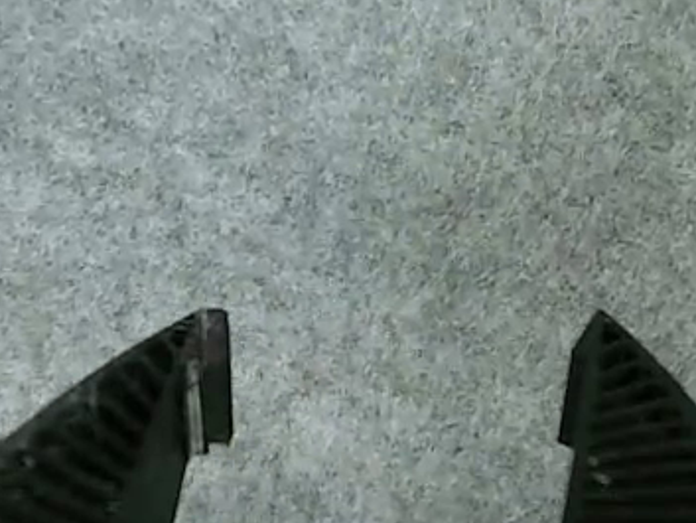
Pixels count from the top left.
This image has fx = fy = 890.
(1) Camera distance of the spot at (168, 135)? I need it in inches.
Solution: Roughly 7.7 in.
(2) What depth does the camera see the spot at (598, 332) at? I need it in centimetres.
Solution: 12.7 cm, roughly.
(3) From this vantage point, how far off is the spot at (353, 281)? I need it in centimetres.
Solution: Around 21.1 cm.
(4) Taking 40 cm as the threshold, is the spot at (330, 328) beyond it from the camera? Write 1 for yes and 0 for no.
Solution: 0
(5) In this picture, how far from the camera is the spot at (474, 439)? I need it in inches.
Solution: Roughly 8.8 in.
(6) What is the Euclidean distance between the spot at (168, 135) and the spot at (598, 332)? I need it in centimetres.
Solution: About 10.8 cm, straight-line.
